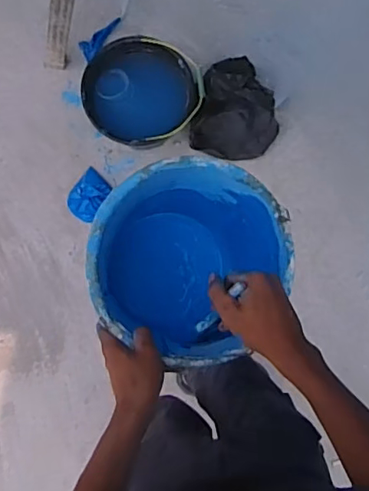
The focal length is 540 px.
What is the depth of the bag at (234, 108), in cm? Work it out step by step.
Edges: (234, 57), (234, 161)
True span: about 28.0 cm
Span in pixels = 161 - 57 = 104 px
Depth = focal length * true span / span in pixels = 540 * 28.0 / 104 = 145.4 cm
